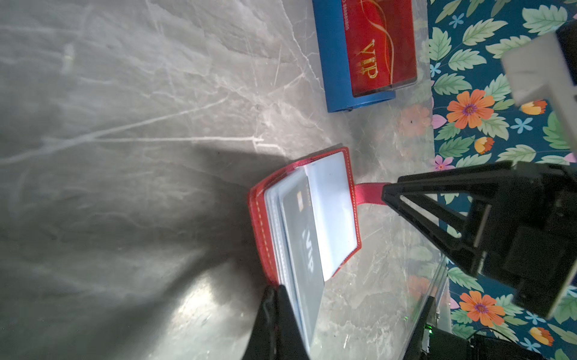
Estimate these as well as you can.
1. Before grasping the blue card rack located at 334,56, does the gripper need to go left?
no
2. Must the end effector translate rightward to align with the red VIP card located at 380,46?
yes
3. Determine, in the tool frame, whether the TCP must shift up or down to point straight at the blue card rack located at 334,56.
up
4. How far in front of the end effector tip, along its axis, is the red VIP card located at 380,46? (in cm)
13.7 cm
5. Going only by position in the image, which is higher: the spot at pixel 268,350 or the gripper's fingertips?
the gripper's fingertips
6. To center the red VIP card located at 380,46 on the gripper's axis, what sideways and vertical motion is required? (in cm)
8.6 cm to the right and 10.6 cm up
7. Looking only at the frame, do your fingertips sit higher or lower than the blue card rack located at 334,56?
lower
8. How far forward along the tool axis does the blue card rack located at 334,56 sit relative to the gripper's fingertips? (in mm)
142 mm
